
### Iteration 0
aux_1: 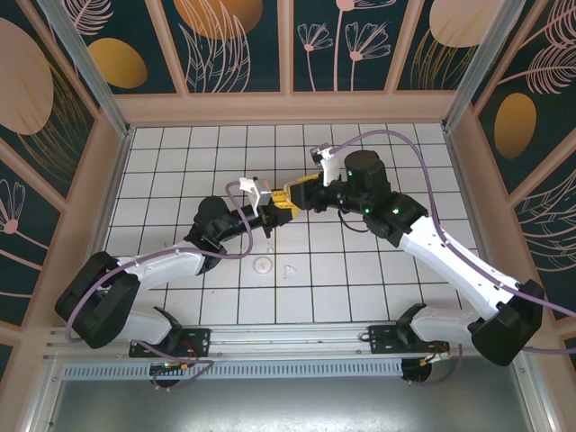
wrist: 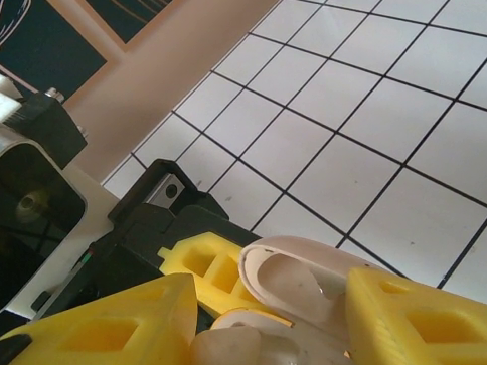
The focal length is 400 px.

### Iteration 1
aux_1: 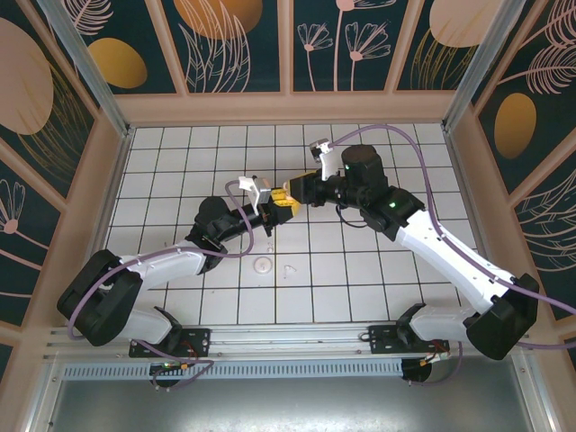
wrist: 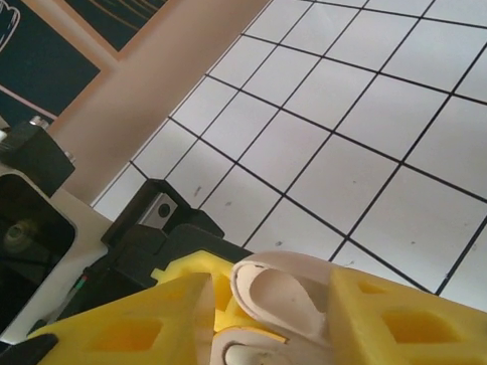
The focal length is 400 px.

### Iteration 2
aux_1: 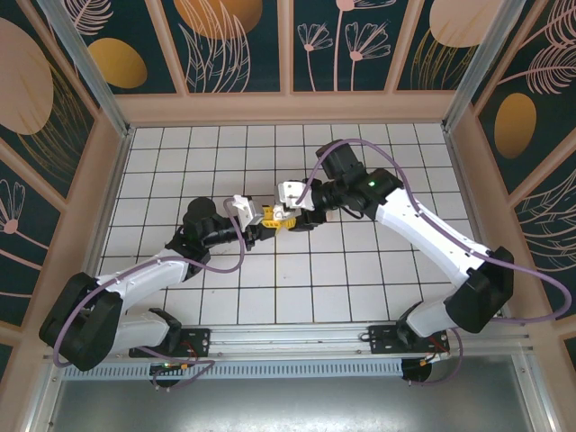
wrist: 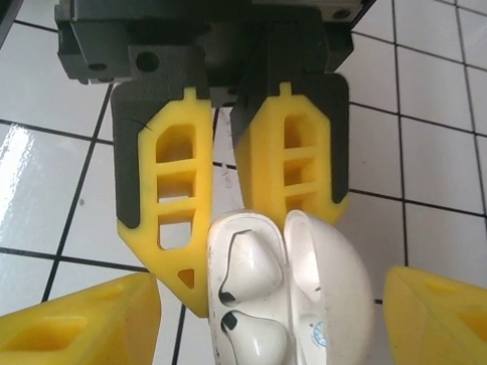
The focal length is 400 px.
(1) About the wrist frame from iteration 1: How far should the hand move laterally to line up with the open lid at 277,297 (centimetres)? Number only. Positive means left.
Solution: -0.2
